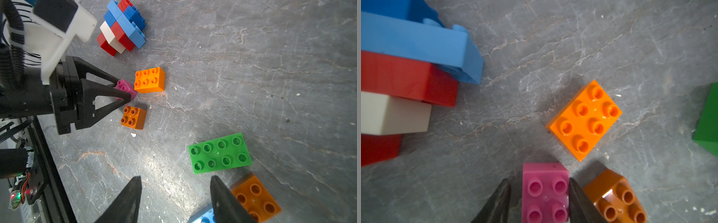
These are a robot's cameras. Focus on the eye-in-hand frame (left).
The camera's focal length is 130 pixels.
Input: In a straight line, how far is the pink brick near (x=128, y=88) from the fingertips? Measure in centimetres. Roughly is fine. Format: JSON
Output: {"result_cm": 18}
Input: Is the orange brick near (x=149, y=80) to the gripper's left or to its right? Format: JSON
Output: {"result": "left"}
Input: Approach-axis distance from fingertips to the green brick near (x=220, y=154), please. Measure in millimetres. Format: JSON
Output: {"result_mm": 43}
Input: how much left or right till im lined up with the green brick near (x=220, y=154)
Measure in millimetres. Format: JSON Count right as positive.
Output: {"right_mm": 50}
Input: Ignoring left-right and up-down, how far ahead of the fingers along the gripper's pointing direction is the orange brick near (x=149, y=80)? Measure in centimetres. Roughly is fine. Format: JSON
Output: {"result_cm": 14}
